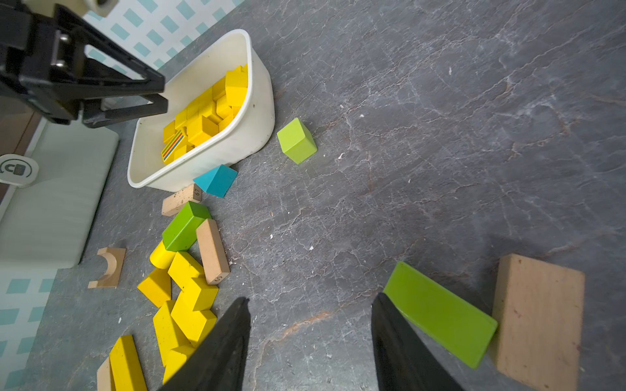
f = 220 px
To grasp the flat green block near (440, 314), the gripper must open about 2.9 centimeters.
The z-distance from the camera to the striped block near (172, 146) is 36.3 centimeters.
The straight-line distance between the tan slab near (538, 321) and the striped block near (172, 146) is 44.5 centimeters.
